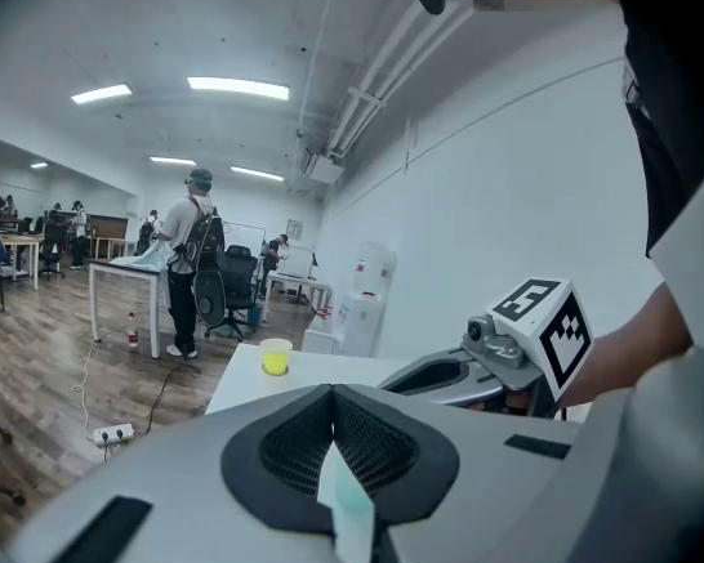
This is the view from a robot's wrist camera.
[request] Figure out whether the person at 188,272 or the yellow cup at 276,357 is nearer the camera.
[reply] yellow cup
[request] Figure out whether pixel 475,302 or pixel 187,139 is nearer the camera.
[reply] pixel 475,302
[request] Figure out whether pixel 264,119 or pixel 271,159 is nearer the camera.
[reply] pixel 264,119
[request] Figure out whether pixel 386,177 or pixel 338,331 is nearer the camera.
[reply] pixel 338,331
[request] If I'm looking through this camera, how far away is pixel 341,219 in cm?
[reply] 341
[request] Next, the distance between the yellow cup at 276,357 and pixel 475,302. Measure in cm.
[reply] 95
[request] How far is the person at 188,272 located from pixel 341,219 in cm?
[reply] 264
